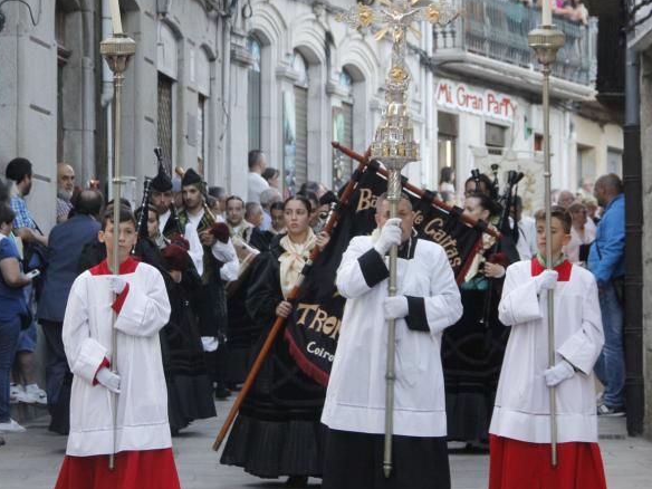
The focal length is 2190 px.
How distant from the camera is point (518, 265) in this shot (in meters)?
11.4

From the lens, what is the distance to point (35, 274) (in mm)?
16203

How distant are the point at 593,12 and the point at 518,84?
2029 centimetres

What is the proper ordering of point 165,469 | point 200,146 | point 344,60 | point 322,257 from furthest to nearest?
point 344,60 → point 200,146 → point 322,257 → point 165,469

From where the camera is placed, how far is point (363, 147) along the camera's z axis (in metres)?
33.4

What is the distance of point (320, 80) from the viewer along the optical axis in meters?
31.9

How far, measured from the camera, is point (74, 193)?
17336mm

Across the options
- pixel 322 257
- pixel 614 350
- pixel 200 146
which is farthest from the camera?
pixel 200 146

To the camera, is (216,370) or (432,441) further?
(216,370)

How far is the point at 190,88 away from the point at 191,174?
690cm

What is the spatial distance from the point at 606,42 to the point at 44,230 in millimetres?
6373

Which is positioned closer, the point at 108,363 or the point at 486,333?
the point at 108,363

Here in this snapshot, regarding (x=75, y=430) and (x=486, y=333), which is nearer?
(x=75, y=430)

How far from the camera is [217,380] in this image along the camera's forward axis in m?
20.2

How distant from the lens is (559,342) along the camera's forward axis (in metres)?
11.2

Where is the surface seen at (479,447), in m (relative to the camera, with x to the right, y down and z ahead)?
(1.11, 1.47, 15.88)

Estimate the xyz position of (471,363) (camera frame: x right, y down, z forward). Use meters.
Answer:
(1.03, 0.84, 15.45)

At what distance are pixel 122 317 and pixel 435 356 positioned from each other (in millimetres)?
1603

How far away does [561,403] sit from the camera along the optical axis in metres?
11.0

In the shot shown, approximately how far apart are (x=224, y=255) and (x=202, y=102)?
303 inches

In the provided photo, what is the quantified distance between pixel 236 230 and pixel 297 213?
627 centimetres

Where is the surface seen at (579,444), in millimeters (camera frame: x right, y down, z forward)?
(1267, 999, 10916)

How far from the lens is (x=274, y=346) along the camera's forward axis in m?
13.7
